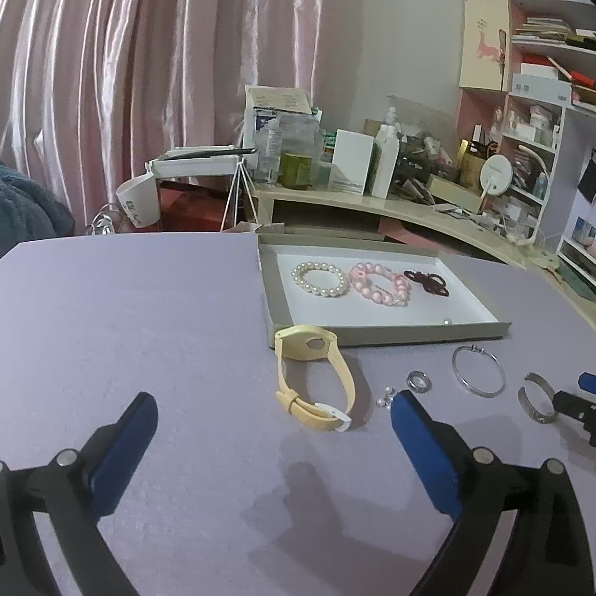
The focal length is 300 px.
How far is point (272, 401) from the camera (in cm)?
21.2
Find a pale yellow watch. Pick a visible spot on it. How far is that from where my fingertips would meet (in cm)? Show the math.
Where the fingertips would meet: at (274, 392), depth ~ 13.1 cm
Pale yellow watch: at (291, 342), depth ~ 22.7 cm
Forward = object depth - fingertip depth = 22.7 - 13.1 = 9.6 cm
Right of the fingertips ~ 1.3 cm
Down from the fingertips ~ -1.4 cm
Distance = sqrt(forward**2 + right**2 + down**2) = sqrt(9.6**2 + 1.3**2 + (-1.4)**2) = 9.8 cm
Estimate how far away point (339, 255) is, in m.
0.406
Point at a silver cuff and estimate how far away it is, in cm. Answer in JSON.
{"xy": [473, 349], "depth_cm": 27.3}
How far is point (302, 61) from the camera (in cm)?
75.0
